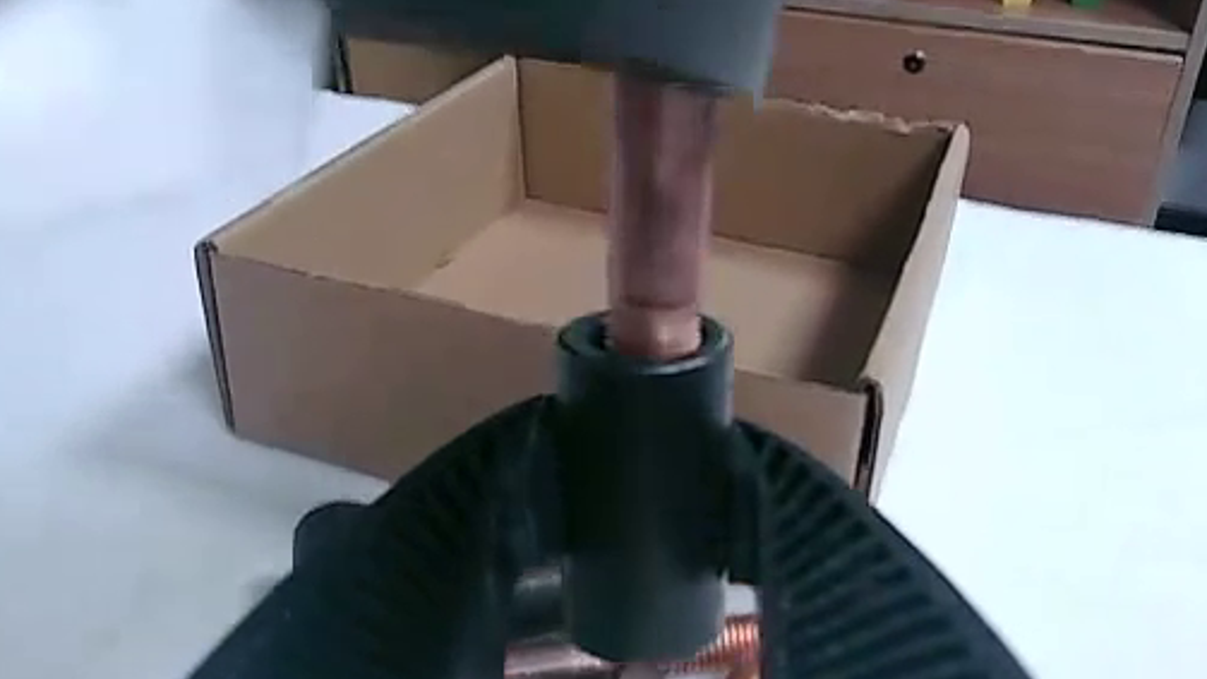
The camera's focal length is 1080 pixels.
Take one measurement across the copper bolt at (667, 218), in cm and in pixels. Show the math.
Physical size ≈ 1.1 cm
Edge pixels: (610, 217), (708, 220)
Apparent size = sqrt((708 - 610)^2 + (220 - 217)^2) = 98 px
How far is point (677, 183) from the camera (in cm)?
11.4
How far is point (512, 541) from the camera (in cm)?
11.4
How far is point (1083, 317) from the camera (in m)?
0.349
